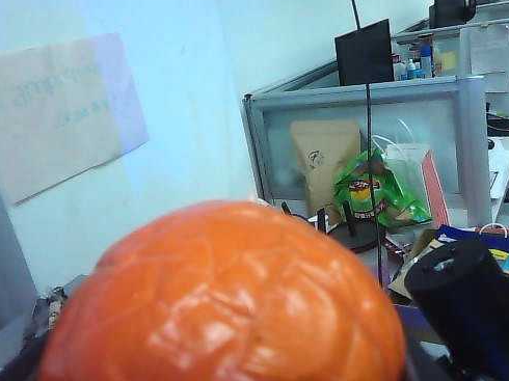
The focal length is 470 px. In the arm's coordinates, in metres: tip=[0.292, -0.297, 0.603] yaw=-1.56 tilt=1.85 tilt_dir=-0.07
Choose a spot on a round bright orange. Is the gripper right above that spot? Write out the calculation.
Round bright orange: pixel (226, 310)
Going straight down, the gripper lands at: (226, 339)
Error right in the image: about 0.006 m
Error up in the image: about -0.016 m, ignoring height (the point only appears above the landing spot because of the viewpoint)
Image right, in the arm's axes = (cos(yaw), sin(yaw)) = (cos(-1.56), sin(-1.56)) = (0.011, -1.000)
Image up, in the arm's axes = (-sin(yaw), cos(yaw)) = (1.000, 0.011)
Move = error right * image right + error up * image up = 0.006 * (0.011, -1.000) + (-0.016) * (1.000, 0.011) = (-0.016, -0.006) m
Target = tip + move = (0.292, -0.297) + (-0.016, -0.006) = (0.276, -0.303) m
Distance to move = sqrt((-0.016)^2 + (-0.006)^2) = 0.017 m
Lined up (within 0.02 m)? 0.017 < 0.02, so yes
